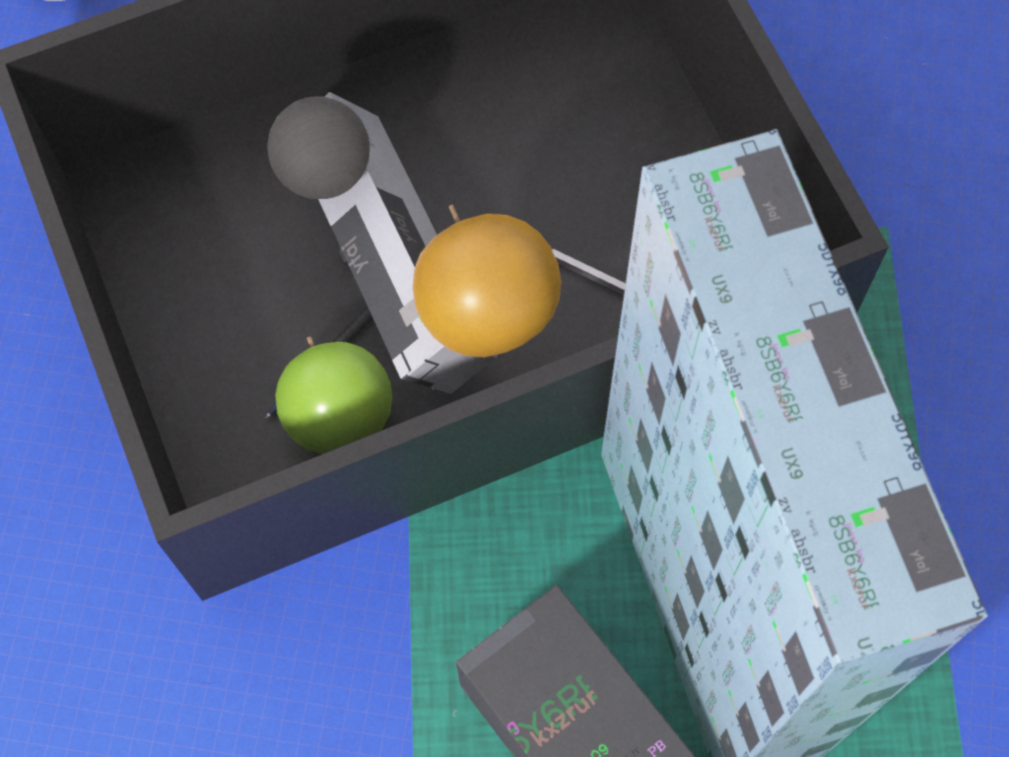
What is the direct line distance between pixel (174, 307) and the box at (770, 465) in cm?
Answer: 49.1
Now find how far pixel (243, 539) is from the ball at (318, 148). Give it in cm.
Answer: 21.4
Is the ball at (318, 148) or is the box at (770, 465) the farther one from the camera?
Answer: ball
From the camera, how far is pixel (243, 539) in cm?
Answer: 82.7
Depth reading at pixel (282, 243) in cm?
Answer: 96.7
